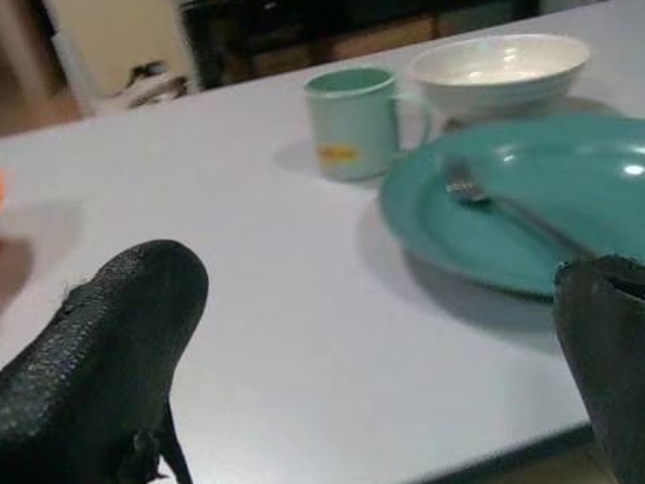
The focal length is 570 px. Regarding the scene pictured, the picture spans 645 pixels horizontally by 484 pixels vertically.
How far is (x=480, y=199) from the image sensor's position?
0.386m

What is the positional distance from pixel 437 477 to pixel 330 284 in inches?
5.58

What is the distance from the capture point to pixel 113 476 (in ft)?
0.221

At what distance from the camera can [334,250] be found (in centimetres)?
37.8

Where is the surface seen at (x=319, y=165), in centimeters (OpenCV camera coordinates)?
(-0.3, -6.5, 48.7)

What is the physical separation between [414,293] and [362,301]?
0.098ft

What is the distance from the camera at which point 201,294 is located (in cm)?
10.2

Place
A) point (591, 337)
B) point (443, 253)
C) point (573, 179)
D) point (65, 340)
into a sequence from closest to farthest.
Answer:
point (65, 340) → point (591, 337) → point (443, 253) → point (573, 179)

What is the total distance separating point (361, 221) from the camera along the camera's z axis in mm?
405

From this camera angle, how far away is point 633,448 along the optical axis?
0.251ft

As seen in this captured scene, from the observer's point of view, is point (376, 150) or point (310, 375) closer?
point (310, 375)

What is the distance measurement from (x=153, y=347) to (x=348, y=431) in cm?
19.6

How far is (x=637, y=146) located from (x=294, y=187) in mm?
259

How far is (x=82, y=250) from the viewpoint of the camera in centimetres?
44.7

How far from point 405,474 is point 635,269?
17.6 cm

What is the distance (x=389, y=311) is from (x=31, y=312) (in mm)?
244

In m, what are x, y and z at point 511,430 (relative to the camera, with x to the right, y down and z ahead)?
(0.080, 0.081, 0.242)

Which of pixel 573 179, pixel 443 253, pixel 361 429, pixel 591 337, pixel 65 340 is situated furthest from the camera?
pixel 573 179

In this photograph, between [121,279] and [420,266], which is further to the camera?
[420,266]

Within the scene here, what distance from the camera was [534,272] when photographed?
12.63 inches

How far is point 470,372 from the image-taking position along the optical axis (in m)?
0.273

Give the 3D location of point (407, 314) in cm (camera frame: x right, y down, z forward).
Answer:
(4.7, 4.0, 31.3)

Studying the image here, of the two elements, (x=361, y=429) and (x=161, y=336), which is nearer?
(x=161, y=336)
